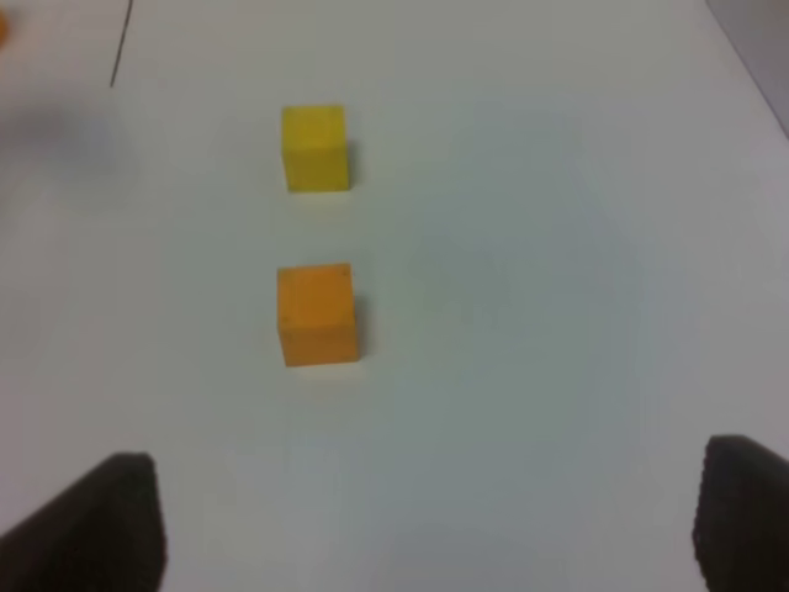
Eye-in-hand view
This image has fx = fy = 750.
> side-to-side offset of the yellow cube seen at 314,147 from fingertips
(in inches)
Laterally, the yellow cube seen at 314,147 lies away from the gripper tips by 1.6 in left.
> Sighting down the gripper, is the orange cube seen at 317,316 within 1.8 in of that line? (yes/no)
No
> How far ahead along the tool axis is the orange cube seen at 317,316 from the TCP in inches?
Ignoring sideways offset, the orange cube seen at 317,316 is ahead of the fingertips along the gripper's pointing direction by 9.9 in.
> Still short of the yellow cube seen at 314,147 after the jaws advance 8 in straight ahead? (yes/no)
Yes
